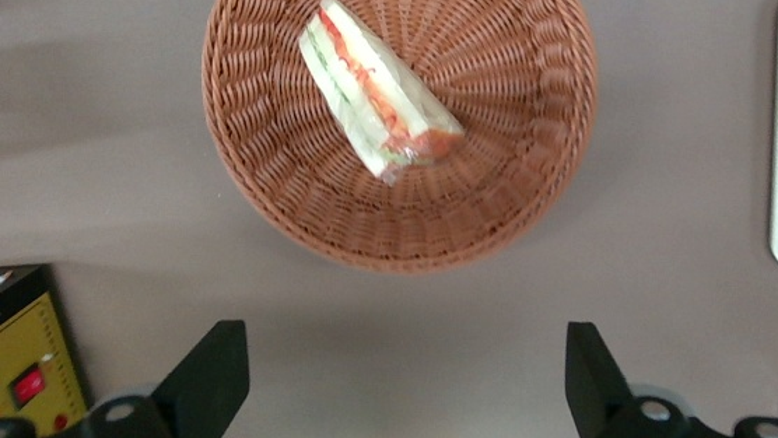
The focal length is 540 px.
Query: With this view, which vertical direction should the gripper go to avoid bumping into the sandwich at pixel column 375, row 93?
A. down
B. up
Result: A
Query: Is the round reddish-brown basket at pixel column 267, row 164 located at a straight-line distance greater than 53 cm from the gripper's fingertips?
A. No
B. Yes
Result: A
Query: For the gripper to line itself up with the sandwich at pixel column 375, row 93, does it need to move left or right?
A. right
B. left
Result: B
